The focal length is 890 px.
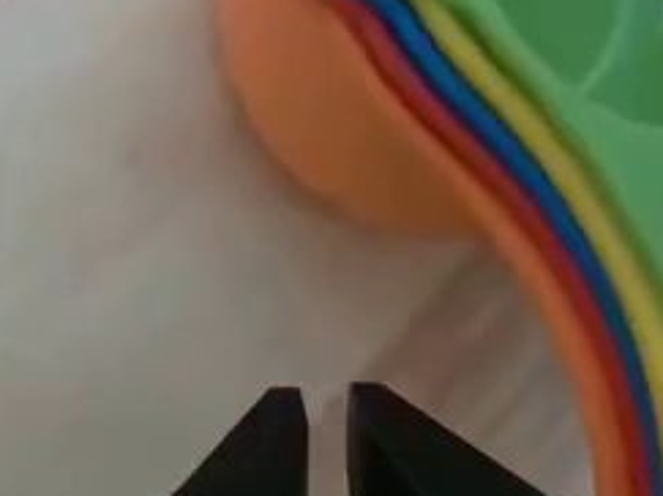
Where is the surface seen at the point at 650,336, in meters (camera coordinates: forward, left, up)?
(0.113, -0.039, -0.011)

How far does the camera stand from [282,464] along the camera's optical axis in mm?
81

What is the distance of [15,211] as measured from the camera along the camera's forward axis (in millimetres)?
131

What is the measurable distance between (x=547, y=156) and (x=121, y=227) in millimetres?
67

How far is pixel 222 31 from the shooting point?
0.15m

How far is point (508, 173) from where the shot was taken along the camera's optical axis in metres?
0.11

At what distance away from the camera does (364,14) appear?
10.4 cm

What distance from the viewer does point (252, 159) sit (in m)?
0.15

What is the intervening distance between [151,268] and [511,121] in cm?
6.3

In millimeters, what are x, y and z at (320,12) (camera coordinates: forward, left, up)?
(107, 2, 28)

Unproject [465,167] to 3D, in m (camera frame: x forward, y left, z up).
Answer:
(0.111, -0.016, 0.010)

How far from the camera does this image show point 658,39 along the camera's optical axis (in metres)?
0.14

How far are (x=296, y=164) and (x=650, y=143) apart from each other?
59 mm

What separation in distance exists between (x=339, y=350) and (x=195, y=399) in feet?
0.09

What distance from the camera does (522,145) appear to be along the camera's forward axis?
0.350ft

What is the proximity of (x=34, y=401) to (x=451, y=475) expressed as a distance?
2.96 inches

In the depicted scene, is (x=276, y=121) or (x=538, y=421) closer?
(x=276, y=121)

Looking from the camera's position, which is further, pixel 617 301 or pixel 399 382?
pixel 399 382

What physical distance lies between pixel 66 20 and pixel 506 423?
0.345 feet

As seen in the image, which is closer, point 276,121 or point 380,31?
point 380,31

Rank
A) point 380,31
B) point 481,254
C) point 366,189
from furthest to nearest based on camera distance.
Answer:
point 481,254 → point 366,189 → point 380,31

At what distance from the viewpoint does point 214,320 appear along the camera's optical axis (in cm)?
14.4

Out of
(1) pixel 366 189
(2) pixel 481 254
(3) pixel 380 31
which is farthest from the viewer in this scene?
(2) pixel 481 254
